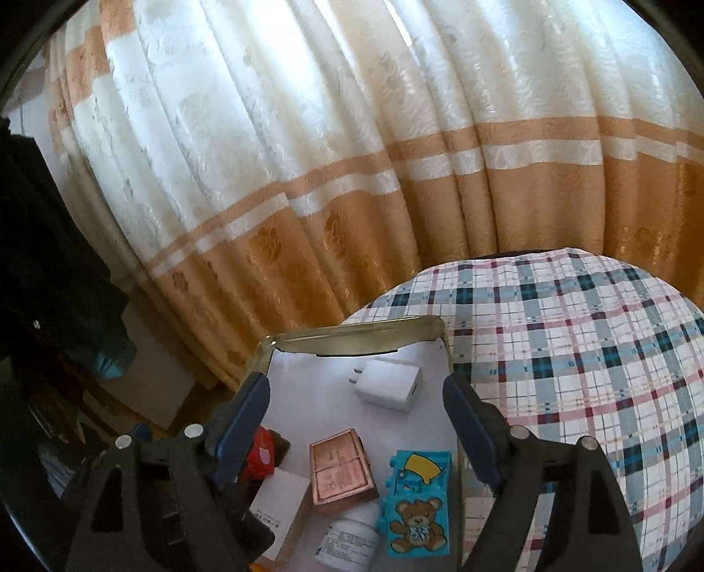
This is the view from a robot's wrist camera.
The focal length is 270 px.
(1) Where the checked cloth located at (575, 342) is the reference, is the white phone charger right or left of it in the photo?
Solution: Left
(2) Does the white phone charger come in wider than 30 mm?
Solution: Yes
